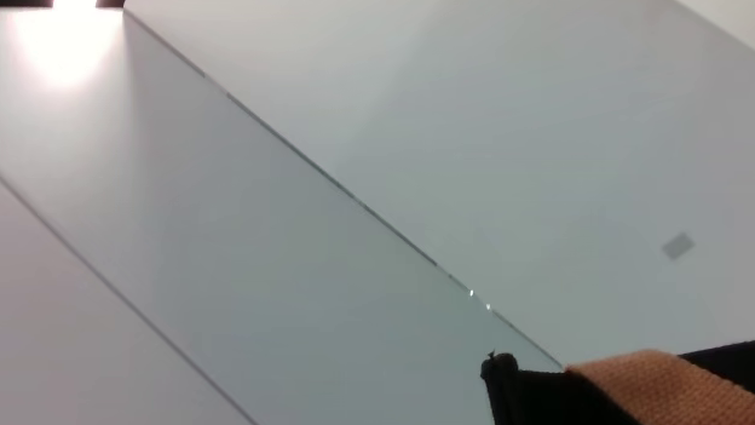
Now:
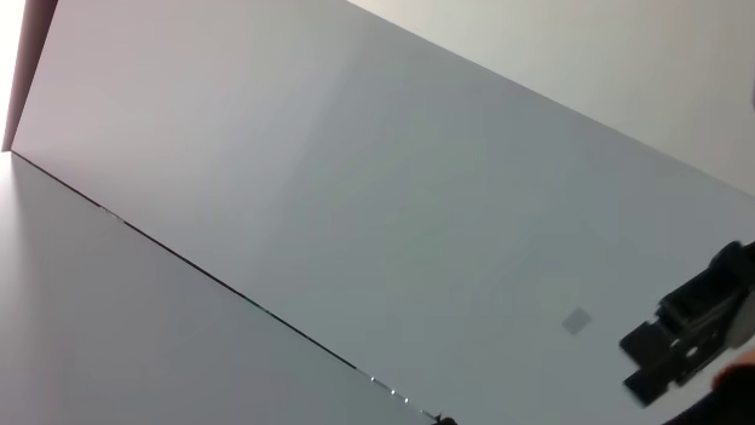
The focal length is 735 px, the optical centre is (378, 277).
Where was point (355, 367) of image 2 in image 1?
[435, 263]
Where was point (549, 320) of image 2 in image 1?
[647, 242]
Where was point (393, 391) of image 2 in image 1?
[472, 292]
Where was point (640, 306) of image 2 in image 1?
[746, 239]
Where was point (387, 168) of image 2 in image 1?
[502, 66]
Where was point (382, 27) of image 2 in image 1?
out of view
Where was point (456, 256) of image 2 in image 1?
[560, 165]
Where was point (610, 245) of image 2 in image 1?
[726, 172]
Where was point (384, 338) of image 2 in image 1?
[471, 240]
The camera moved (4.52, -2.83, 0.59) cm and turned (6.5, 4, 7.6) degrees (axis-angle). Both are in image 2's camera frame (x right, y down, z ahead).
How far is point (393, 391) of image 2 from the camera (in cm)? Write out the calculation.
In image 1: (472, 292)
Lens distortion: small
Without the rotation = (472, 292) rotated by (-6.5, -4, -7.6) degrees = (428, 366)
Disparity in x = 428 − 393 = 35 px
Pixels from centre = 428 − 378 = 50 px
Depth = (focal length × move right − pixels from centre × move ahead) / disparity = (735 × 4.52 − 50 × 0.59) / 35 = (3322.2 − 29.5) / 35 = 3292.7 / 35 = 94.1 cm
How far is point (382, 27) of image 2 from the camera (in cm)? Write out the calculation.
In image 1: out of view, so can't triangulate
Depth ≈ 86.9 cm
